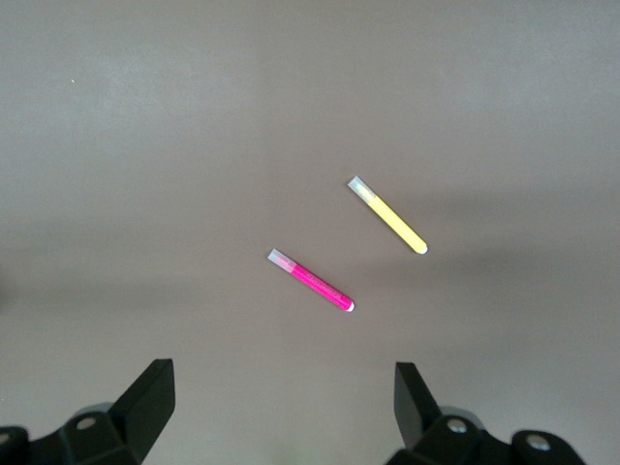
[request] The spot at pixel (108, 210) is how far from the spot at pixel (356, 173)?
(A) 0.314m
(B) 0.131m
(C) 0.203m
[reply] (A) 0.314m
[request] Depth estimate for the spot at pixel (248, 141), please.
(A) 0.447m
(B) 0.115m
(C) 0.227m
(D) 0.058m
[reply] (A) 0.447m
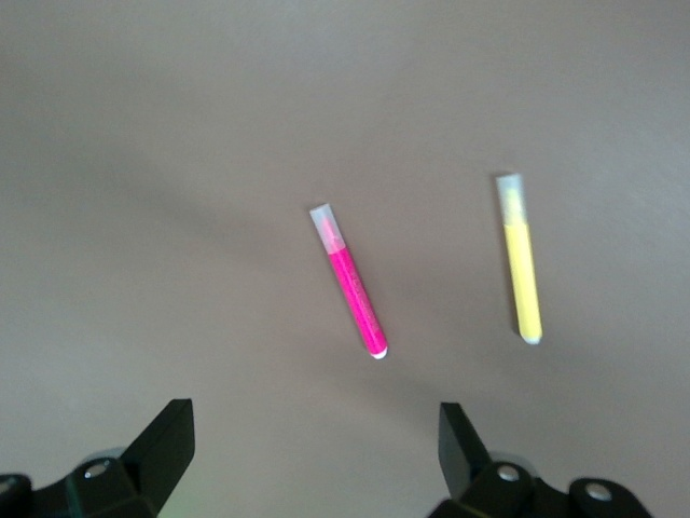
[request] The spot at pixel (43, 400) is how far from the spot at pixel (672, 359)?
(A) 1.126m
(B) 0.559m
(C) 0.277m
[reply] (B) 0.559m
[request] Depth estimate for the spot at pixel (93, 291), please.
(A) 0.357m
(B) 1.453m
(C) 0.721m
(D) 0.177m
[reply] (A) 0.357m
